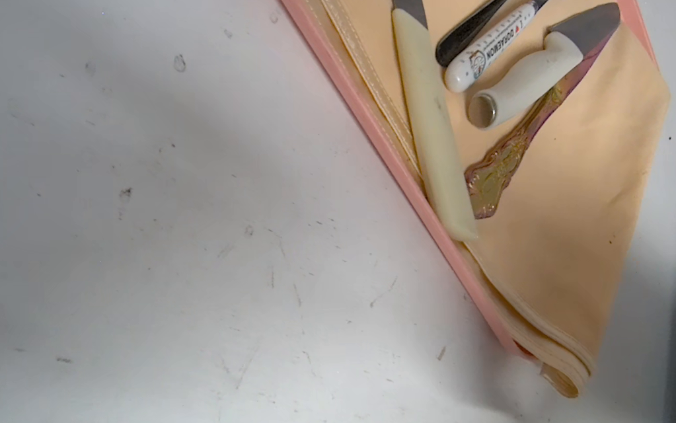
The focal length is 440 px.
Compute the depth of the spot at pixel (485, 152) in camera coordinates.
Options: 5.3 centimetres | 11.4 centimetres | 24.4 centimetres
24.4 centimetres
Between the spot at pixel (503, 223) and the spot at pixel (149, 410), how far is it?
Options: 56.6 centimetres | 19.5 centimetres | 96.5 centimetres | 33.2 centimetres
19.5 centimetres
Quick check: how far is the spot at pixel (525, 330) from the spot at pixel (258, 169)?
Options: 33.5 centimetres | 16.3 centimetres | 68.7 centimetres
16.3 centimetres
